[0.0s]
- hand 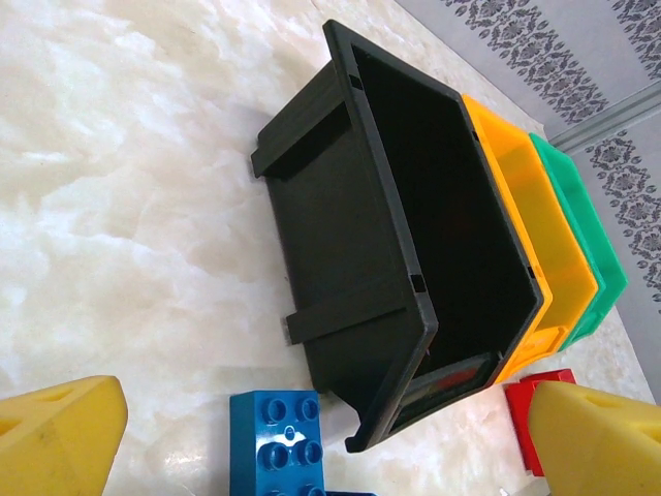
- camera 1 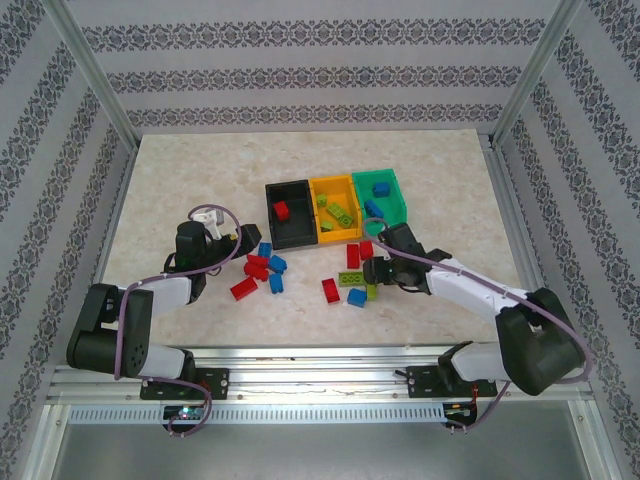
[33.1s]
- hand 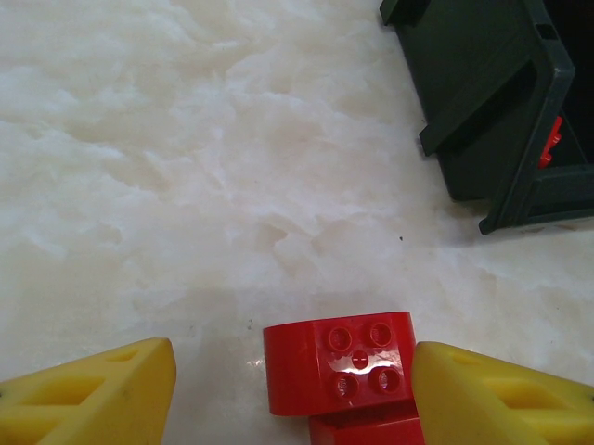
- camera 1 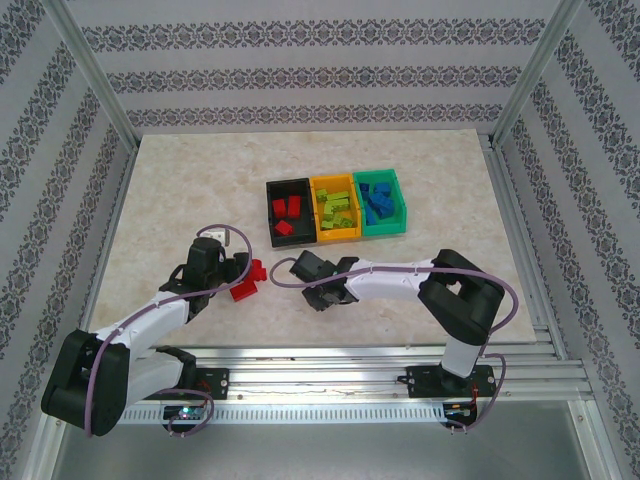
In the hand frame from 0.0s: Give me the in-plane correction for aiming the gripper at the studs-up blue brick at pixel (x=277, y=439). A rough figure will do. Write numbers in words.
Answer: Left by two centimetres, then down by six centimetres
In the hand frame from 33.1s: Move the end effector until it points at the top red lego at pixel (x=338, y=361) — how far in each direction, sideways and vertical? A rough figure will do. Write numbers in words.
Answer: Right by two centimetres, then down by three centimetres
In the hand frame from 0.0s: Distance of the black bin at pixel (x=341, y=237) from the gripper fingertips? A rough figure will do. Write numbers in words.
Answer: Nine centimetres
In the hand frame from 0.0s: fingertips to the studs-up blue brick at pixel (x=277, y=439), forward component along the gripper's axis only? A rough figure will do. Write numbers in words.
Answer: Four centimetres
